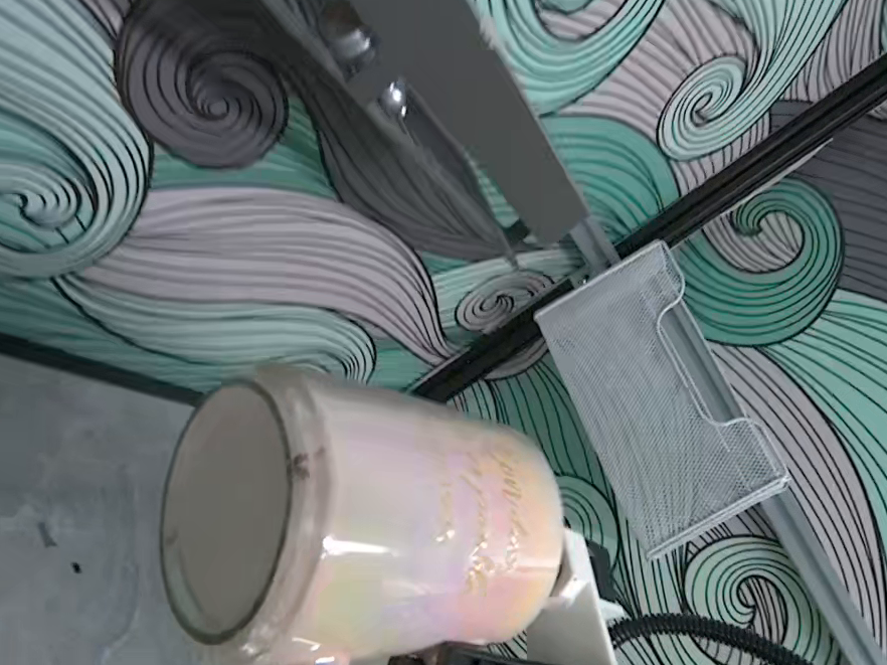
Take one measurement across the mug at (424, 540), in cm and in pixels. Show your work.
Physical size ≈ 12.2 cm
Edges: (225, 656), (549, 469)
Apparent size = sqrt((549 - 225)^2 + (656 - 469)^2) = 374 px
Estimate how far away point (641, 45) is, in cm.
56.0
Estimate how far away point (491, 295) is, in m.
0.778
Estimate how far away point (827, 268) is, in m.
0.722
